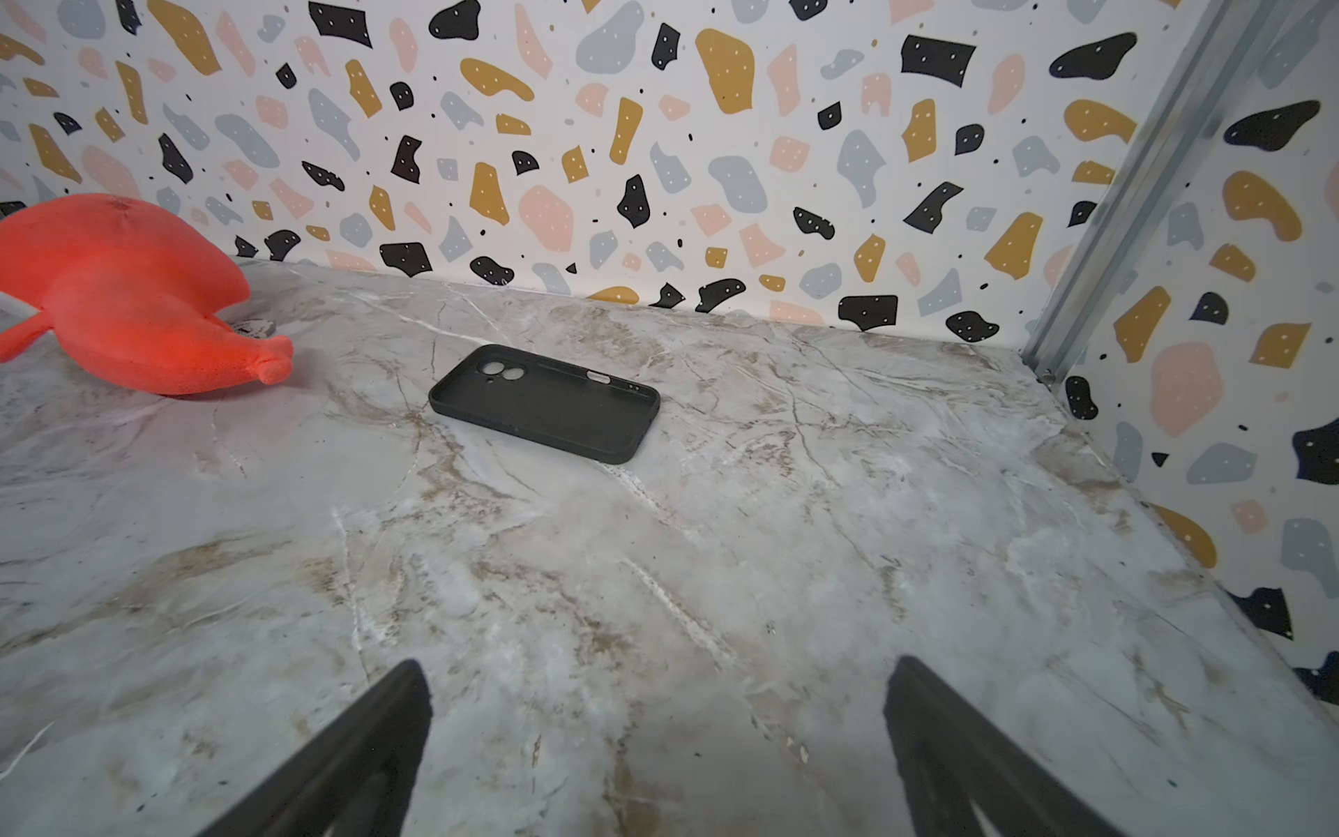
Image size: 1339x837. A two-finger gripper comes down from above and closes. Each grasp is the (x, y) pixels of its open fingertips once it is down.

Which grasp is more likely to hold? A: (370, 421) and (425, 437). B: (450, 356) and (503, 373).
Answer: B

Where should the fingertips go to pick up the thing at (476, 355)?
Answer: [[429, 375], [478, 389]]

